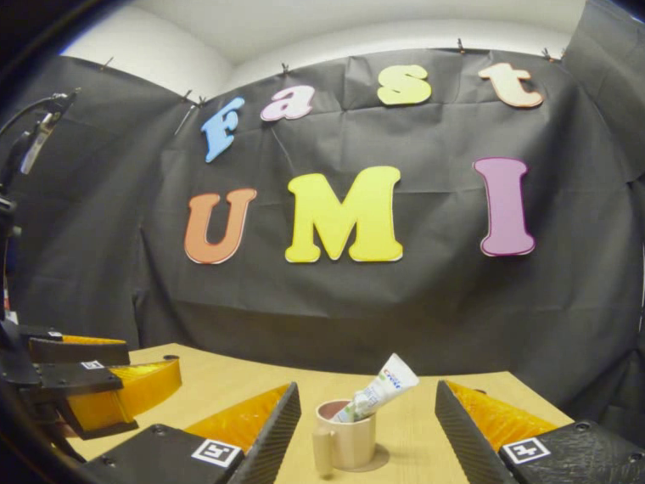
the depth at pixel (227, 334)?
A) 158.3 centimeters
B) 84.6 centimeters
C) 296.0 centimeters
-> B
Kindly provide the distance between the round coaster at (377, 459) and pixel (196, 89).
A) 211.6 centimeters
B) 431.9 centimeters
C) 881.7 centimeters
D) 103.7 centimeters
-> A
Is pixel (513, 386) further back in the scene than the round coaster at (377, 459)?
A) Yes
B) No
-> A
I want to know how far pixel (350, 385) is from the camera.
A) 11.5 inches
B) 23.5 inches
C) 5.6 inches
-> B
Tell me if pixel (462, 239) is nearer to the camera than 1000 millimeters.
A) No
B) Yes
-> B
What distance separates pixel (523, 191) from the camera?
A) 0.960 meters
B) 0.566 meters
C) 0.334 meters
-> B
